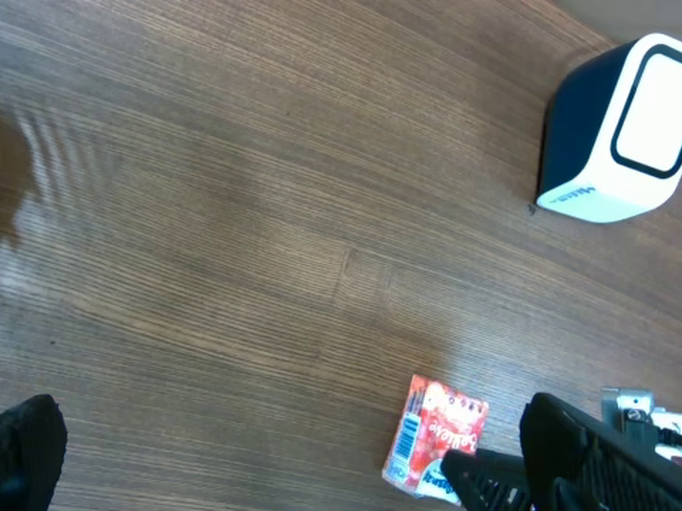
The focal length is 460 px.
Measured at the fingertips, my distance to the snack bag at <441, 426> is 25.2 cm.
